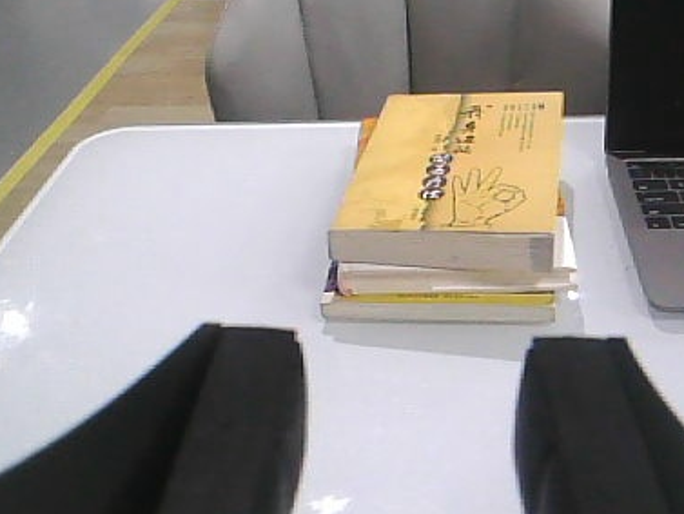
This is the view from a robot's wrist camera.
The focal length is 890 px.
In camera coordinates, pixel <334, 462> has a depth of 50 centimeters.
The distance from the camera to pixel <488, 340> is 57 centimeters.
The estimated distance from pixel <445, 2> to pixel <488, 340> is 60 centimeters.
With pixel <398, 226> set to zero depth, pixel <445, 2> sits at 48 centimeters.
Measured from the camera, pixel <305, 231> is 70 centimeters away.
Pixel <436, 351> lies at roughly 57 centimeters from the camera.
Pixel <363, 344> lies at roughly 58 centimeters from the camera.
